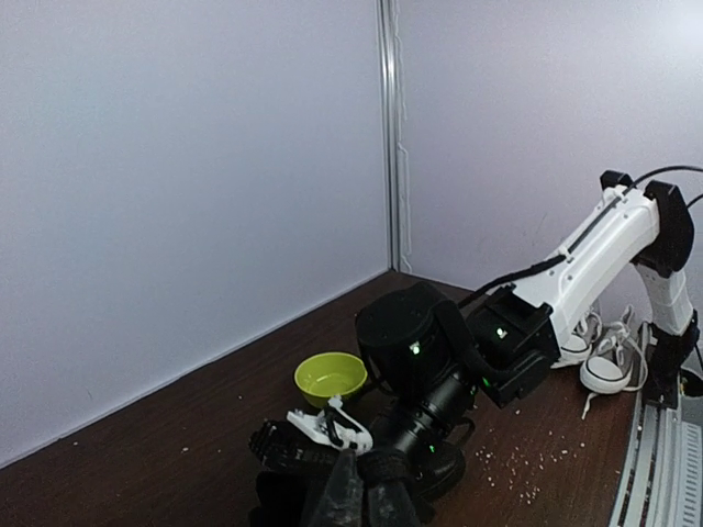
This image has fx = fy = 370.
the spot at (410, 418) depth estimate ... 265 mm
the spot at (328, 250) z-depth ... 921 mm
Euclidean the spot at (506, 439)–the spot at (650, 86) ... 743 mm
